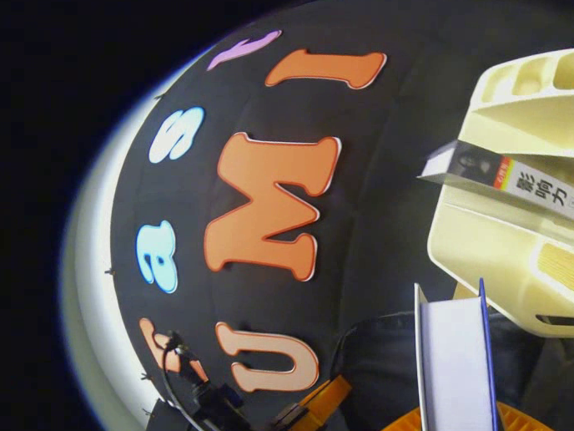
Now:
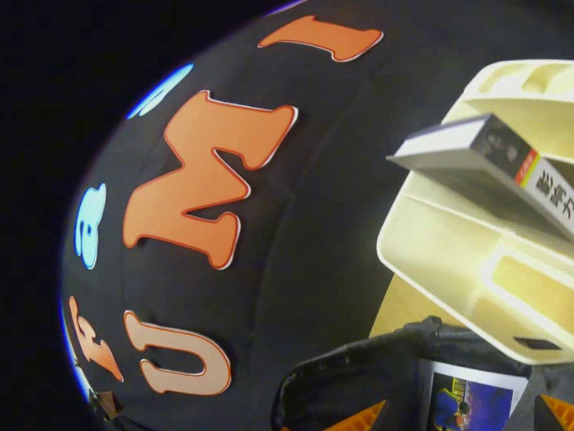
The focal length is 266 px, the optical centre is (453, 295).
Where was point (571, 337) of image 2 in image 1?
out of view
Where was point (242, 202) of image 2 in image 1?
[314, 224]
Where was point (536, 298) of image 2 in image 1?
out of view
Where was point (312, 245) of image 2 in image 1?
[383, 252]
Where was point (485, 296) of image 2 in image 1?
[532, 283]
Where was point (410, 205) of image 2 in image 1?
[450, 211]
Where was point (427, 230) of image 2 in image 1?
[472, 229]
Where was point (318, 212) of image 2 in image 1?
[383, 224]
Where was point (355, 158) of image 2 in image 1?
[405, 173]
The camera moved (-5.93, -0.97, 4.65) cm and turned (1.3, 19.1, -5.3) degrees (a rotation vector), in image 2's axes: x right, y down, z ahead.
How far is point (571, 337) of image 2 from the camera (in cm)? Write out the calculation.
Same point in image 1: out of view, so can't triangulate
Estimated depth ~ 28.7 cm
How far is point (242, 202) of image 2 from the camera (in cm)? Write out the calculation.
Same point in image 1: (314, 224)
Lens distortion: too large to triangulate
Estimated depth ~ 35.6 cm
